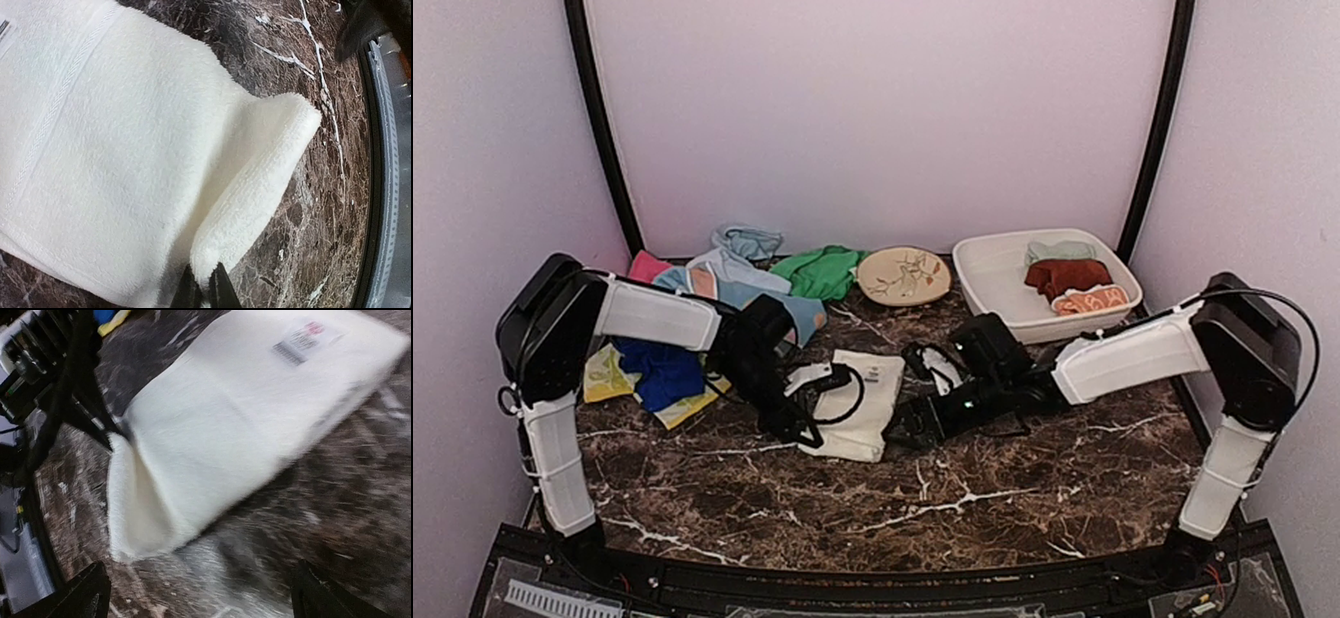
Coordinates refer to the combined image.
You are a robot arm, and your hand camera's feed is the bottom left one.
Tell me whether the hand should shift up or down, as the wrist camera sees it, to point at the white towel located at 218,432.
up
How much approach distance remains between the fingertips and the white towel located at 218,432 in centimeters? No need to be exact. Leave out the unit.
7
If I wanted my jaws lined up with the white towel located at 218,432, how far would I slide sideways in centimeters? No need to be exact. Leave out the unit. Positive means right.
+1
